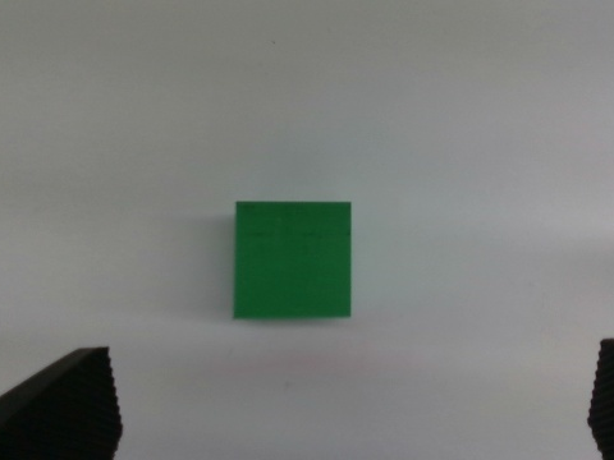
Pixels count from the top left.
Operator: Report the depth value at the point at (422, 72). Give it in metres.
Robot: 0.295m.
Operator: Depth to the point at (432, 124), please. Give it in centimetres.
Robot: 29.3cm.
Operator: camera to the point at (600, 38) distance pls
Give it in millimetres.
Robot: 300mm.
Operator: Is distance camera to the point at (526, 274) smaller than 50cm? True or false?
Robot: True.
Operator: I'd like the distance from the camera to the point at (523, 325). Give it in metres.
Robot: 0.288m.
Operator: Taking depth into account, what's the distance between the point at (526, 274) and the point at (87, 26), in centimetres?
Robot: 25.1cm.
